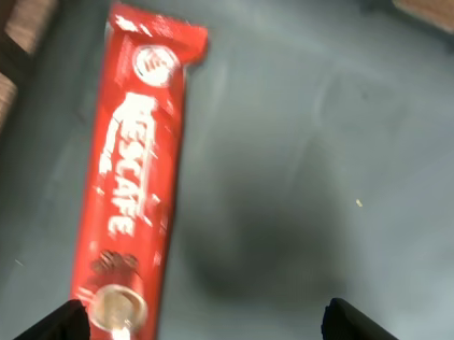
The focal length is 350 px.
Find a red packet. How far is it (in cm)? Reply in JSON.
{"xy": [156, 43], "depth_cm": 12.2}
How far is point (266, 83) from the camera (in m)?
0.13
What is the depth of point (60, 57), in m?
0.12
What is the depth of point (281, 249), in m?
0.13
